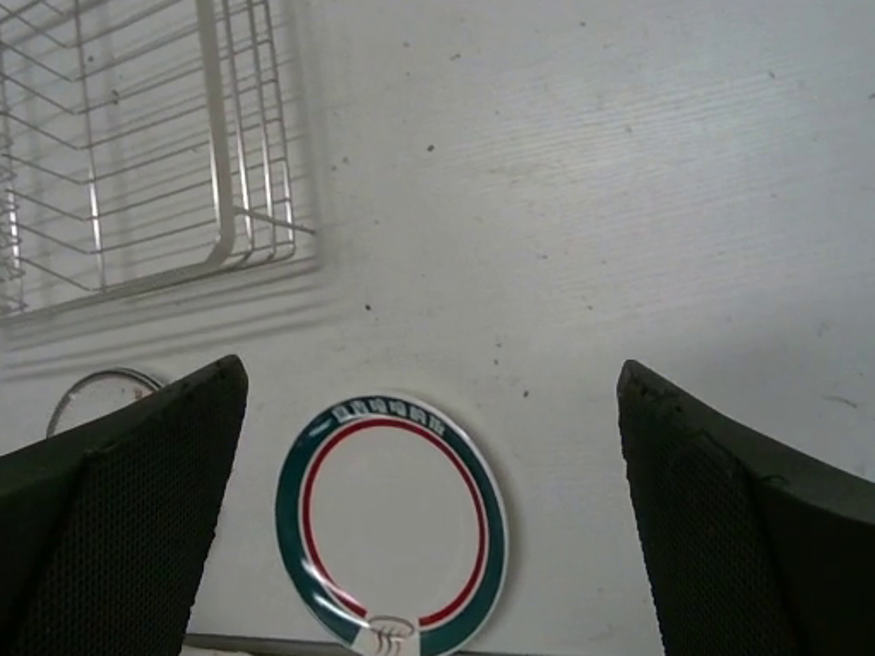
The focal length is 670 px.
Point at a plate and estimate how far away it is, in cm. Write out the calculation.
Pixel: (391, 521)
Edge pixels: (332, 407), (454, 650)
Span in the image = sqrt((454 - 332)**2 + (650 - 407)**2) = 272 px
Actual span ~ 18.0 cm
Distance from the camera = focal length * actual span / span in the image = 670 * 18.0 / 272 = 44.3 cm
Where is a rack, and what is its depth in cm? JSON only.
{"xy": [105, 158], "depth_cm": 58.2}
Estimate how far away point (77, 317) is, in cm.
59.4
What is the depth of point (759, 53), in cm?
37.1
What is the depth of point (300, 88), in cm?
49.8
